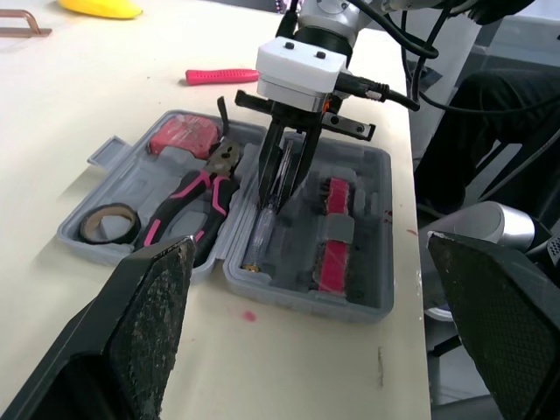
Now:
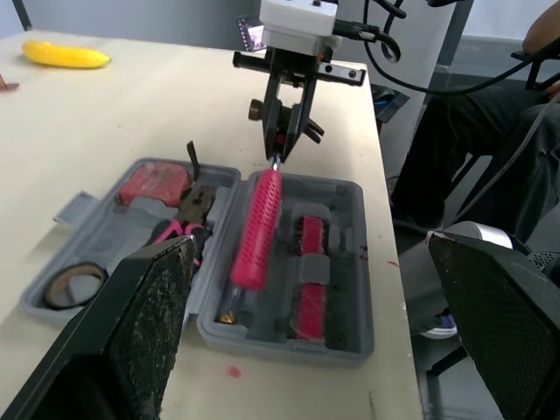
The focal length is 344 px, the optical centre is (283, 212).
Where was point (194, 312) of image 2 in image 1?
[220, 258]
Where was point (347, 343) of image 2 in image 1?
[366, 301]
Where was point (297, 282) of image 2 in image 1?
[321, 239]
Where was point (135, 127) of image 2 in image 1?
[165, 80]
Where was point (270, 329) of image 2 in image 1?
[293, 280]
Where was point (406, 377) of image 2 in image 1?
[420, 337]
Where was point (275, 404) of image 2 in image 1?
[293, 348]
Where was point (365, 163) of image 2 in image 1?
[394, 133]
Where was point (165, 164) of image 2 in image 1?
[195, 118]
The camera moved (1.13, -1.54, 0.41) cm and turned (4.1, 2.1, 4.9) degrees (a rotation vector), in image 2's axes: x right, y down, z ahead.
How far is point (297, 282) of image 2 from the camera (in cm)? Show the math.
Match in image 1: (321, 239)
Lens distortion: small
Without the rotation = (321, 239) rotated by (-4.1, -2.1, -4.9) degrees = (312, 261)
Shift in y = 261 − 282 = -21 px
Pixels from centre = 261 − 212 = 49 px
Depth = (focal length × move down − pixels from centre × move ahead) / shift = (344 × (-1.54) − 49 × 0.41) / (-21) = (-529.76 − 20.09) / (-21) = -549.85 / (-21) = 26.2 cm
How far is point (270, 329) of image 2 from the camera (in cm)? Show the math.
Match in image 1: (293, 280)
Lens distortion: small
Without the rotation = (293, 280) rotated by (-4.1, -2.1, -4.9) degrees = (287, 305)
Shift in y = 305 − 329 = -24 px
Pixels from centre = 305 − 212 = 93 px
Depth = (focal length × move down − pixels from centre × move ahead) / shift = (344 × (-1.54) − 93 × 0.41) / (-24) = (-529.76 − 38.13) / (-24) = -567.89 / (-24) = 23.7 cm
